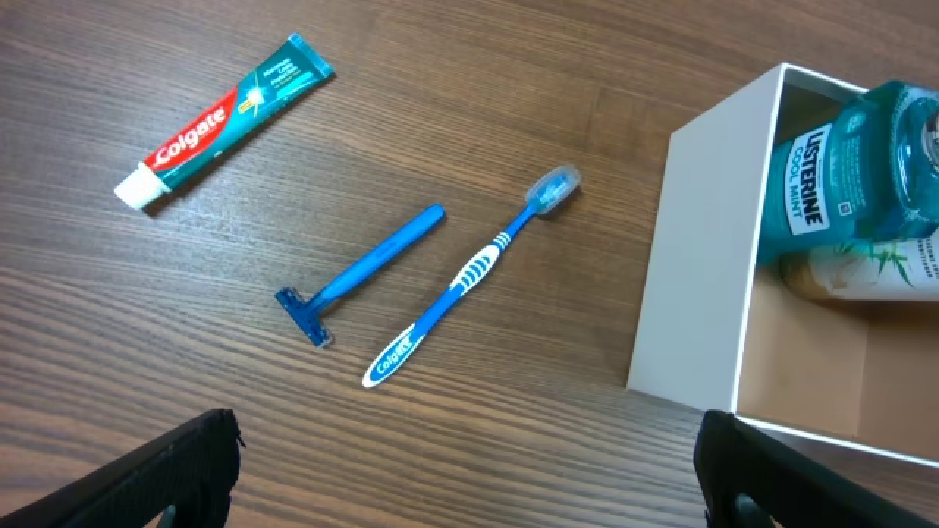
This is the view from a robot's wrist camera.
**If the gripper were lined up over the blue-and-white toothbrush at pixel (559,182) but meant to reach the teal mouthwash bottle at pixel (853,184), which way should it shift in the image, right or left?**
Right

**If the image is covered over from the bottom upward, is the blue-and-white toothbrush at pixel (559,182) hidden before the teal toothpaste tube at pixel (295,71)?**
Yes

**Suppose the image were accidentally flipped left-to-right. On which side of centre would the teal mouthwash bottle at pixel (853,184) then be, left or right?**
Left

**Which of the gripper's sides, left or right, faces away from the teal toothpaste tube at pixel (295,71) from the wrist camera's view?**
Right

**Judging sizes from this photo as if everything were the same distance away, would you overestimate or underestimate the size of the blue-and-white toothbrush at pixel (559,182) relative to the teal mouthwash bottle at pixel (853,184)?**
Underestimate

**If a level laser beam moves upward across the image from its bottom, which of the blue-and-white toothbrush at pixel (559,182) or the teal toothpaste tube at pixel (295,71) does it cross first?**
The blue-and-white toothbrush

